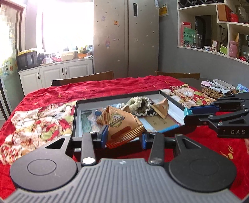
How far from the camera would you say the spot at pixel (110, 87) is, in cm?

57.0 centimetres.

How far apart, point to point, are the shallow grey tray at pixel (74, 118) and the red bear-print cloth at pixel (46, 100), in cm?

26.9 centimetres.

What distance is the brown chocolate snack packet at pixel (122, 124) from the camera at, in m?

0.134 metres.

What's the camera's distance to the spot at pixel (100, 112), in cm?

36.2 centimetres.

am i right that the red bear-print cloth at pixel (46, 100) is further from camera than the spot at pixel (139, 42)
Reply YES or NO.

NO.

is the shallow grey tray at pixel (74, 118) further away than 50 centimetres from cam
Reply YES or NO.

NO.

